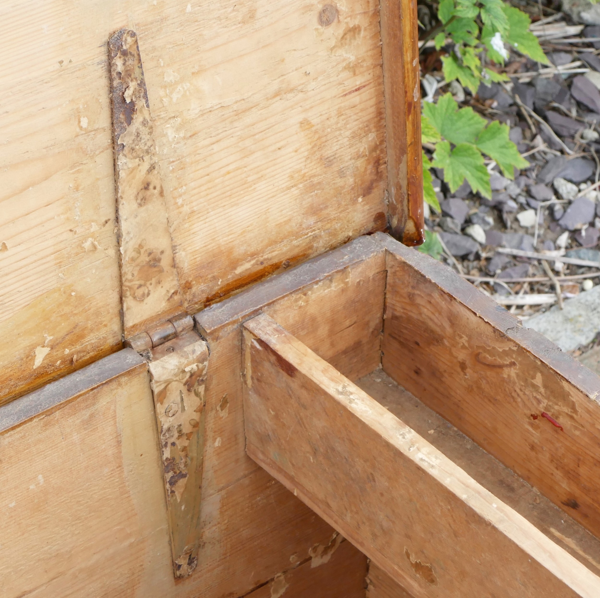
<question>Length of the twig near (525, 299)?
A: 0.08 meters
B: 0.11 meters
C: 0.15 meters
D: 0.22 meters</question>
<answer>A</answer>
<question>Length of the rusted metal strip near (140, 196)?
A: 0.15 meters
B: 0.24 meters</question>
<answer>B</answer>
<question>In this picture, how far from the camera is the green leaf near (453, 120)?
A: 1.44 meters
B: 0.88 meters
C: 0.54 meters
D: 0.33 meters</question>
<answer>A</answer>
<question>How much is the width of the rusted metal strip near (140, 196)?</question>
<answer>0.04 meters.</answer>
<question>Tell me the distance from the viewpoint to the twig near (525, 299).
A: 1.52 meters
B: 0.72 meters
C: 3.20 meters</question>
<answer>A</answer>
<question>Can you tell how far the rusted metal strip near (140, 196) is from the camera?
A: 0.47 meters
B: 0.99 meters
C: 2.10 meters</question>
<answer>B</answer>
